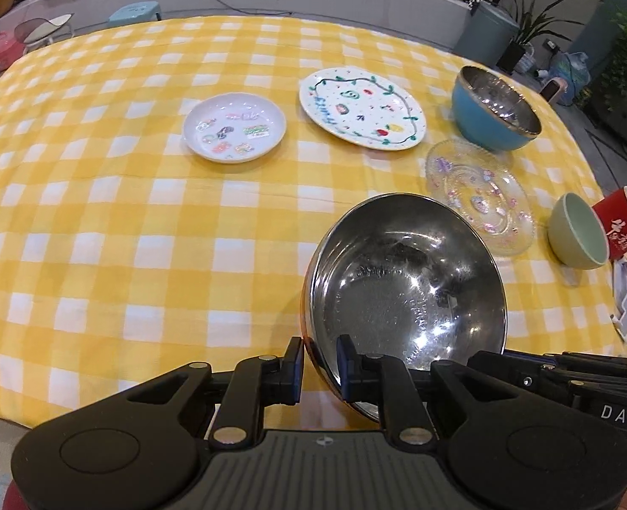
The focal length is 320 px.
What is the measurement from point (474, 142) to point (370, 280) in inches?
11.33

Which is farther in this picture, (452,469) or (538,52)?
(538,52)

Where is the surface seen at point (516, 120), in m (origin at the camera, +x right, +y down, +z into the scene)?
(0.273, -0.186, 0.337)

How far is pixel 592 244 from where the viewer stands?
289mm

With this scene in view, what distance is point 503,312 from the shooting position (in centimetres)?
16.3

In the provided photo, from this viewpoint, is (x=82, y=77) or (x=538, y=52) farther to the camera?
(x=538, y=52)

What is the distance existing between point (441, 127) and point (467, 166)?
0.071m

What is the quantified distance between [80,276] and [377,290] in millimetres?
225

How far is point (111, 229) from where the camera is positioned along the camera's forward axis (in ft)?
0.736

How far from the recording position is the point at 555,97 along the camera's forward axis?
133.7 centimetres

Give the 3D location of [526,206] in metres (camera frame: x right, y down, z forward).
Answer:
(0.256, -0.061, 0.316)

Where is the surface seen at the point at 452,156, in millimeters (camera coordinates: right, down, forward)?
(156, -113, 322)

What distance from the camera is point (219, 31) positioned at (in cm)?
38.1

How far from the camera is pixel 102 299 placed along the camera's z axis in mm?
200

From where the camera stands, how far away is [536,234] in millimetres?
313

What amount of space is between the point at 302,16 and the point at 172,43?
4.275 feet

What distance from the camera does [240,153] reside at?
27.2 cm

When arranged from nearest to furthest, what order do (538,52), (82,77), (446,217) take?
(446,217) < (82,77) < (538,52)

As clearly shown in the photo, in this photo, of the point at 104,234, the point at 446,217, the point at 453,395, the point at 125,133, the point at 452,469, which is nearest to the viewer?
the point at 452,469

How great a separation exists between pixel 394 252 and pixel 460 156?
0.214 m

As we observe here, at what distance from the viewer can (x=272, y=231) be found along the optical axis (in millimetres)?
249

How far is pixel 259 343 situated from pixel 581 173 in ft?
2.040

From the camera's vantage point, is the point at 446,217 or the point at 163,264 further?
the point at 163,264
